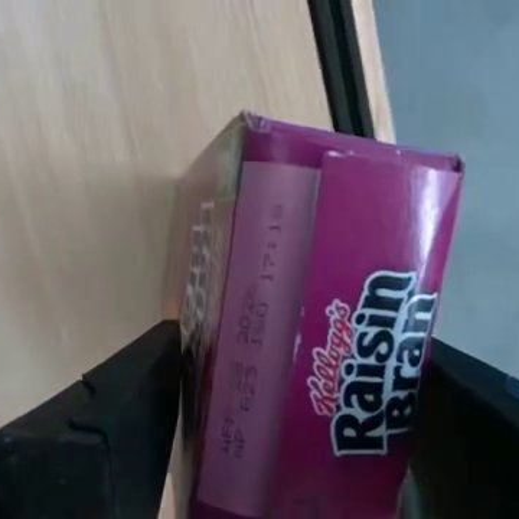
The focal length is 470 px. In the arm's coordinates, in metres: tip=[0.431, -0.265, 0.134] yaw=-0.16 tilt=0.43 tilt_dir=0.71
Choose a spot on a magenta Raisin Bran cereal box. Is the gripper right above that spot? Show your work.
Magenta Raisin Bran cereal box: pixel (352, 289)
Going straight down, the gripper lands at: (287, 340)
Error right in the image: about -0.002 m
Error up in the image: about 0.015 m
Image right, in the arm's axes = (cos(yaw), sin(yaw)) = (cos(-0.16), sin(-0.16)) = (0.987, -0.159)
Image up, in the arm's axes = (-sin(yaw), cos(yaw)) = (0.159, 0.987)
Move = error right * image right + error up * image up = -0.002 * (0.987, -0.159) + 0.015 * (0.159, 0.987) = (0.000, 0.015) m
New position = tip + move = (0.431, -0.265) + (0.000, 0.015) = (0.431, -0.250) m
Length of the move = sqrt(0.000^2 + 0.015^2) = 0.015 m
Lined up (within 0.02 m)? 0.015 < 0.02, so yes
